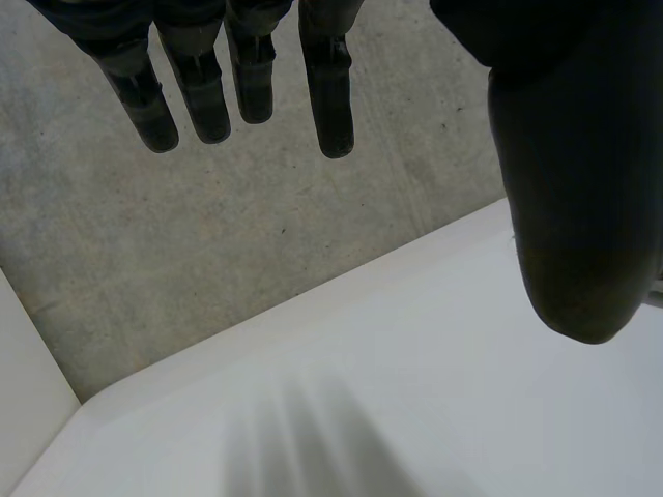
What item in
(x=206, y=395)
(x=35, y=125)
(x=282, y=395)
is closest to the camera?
(x=282, y=395)

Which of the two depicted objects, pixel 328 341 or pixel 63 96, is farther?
pixel 63 96

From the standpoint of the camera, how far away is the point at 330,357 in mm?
360

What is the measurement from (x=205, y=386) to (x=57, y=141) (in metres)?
0.387

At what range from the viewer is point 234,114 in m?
0.579

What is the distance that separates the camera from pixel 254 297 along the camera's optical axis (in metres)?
0.613

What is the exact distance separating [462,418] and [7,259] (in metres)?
0.596

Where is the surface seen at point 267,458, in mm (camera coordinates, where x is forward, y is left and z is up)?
(259, 41, -132)

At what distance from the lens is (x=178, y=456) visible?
30.5cm

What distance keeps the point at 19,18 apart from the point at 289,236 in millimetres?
441

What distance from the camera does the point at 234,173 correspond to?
0.589 meters

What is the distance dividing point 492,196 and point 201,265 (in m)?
0.487

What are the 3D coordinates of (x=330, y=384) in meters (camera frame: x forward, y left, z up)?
(0.313, 0.001, -0.102)

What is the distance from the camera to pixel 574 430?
0.183 metres

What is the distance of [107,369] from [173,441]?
30.8cm

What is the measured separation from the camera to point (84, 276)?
556 mm

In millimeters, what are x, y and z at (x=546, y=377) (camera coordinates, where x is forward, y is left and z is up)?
(222, -117, -69)

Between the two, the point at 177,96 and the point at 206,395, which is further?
the point at 177,96

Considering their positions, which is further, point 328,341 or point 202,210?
point 202,210

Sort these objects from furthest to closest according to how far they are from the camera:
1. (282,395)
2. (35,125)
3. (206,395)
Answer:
(35,125) > (206,395) > (282,395)

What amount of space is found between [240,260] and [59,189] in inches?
10.09

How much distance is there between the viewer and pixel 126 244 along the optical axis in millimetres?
565

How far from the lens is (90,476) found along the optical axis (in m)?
0.332
